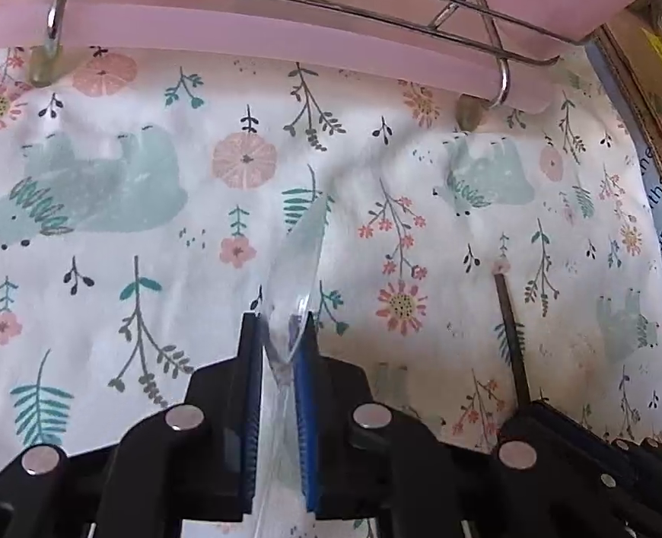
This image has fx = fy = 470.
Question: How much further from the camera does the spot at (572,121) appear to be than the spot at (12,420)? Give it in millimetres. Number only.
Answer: 140

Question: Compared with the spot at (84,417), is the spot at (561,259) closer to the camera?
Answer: no

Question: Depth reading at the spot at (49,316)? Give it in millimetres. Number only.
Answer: 117

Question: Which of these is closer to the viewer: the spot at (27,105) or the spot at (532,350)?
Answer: spot at (27,105)

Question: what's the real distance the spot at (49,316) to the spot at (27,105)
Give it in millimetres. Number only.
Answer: 72

